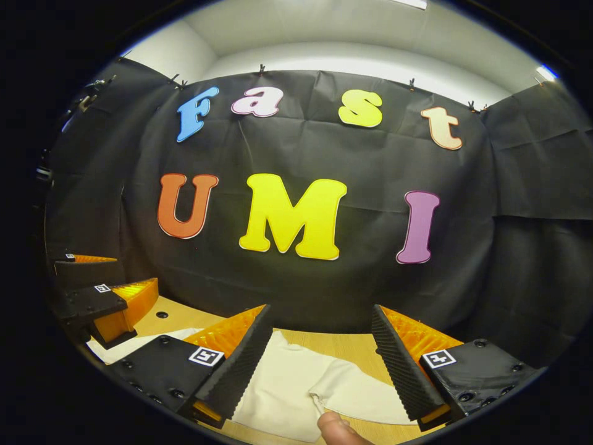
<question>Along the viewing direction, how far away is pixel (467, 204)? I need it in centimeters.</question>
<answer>62.4</answer>
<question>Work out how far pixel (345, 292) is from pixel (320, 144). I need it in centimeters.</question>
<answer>65.2</answer>
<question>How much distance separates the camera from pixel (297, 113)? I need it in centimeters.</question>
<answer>73.4</answer>
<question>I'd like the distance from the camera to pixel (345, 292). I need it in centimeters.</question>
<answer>69.1</answer>
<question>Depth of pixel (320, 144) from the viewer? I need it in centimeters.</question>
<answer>71.7</answer>
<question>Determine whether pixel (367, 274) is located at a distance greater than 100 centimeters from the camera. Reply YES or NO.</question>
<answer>NO</answer>
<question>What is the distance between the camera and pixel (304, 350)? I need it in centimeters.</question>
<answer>53.2</answer>
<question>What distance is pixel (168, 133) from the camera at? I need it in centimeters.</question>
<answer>77.5</answer>
